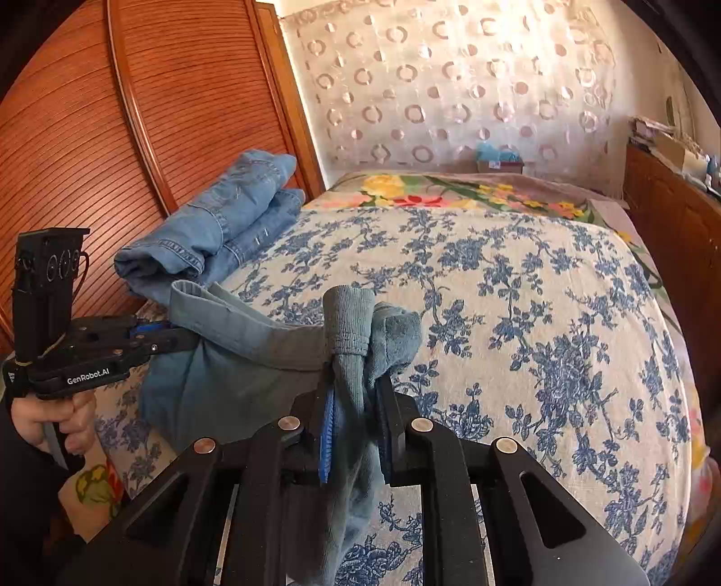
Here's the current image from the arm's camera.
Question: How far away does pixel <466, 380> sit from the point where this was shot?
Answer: 0.6 ft

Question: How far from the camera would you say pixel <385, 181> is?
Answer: 4.1 ft

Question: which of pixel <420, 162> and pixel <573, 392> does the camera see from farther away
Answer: pixel <420, 162>

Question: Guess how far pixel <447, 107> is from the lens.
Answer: 4.9 ft

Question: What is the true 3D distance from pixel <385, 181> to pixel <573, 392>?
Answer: 4.1 ft

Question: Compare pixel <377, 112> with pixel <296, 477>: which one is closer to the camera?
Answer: pixel <296, 477>

